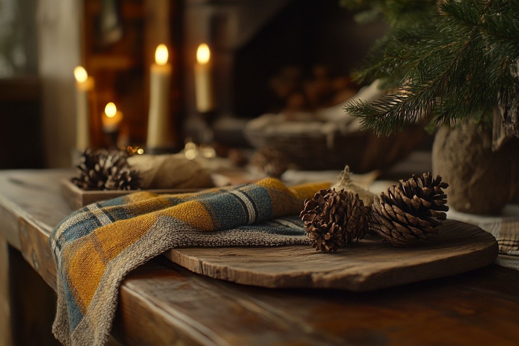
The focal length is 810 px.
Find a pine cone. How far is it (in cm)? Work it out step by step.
Pixel: (410, 210)
Endpoints: (376, 232), (447, 184)
Size in pixels = √((447 − 376)² + (232 − 184)²) = 86 px
Real size ≈ 9.0 cm
Depth = focal length × real size / size in pixels = 810 × 9.0 / 86 = 84.8 cm
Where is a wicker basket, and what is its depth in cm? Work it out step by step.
Pixel: (330, 143)
Endpoints: (245, 132), (410, 151)
Size in pixels = √((410 − 245)² + (151 − 132)²) = 166 px
Real size ≈ 30.6 cm
Depth = focal length × real size / size in pixels = 810 × 30.6 / 166 = 149.3 cm
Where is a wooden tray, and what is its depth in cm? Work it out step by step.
Pixel: (347, 261)
Endpoints: (170, 259), (497, 251)
Size in pixels = √((497 − 170)² + (259 − 251)²) = 327 px
Real size ≈ 32.9 cm
Depth = focal length × real size / size in pixels = 810 × 32.9 / 327 = 81.5 cm
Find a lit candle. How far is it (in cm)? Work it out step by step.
Pixel: (159, 100)
Endpoints: (157, 147), (161, 44)
Size in pixels = √((161 − 157)² + (147 − 44)²) = 103 px
Real size ≈ 18.1 cm
Depth = focal length × real size / size in pixels = 810 × 18.1 / 103 = 142.3 cm
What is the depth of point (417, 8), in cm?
111.6
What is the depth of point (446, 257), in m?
0.82
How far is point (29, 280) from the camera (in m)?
1.26
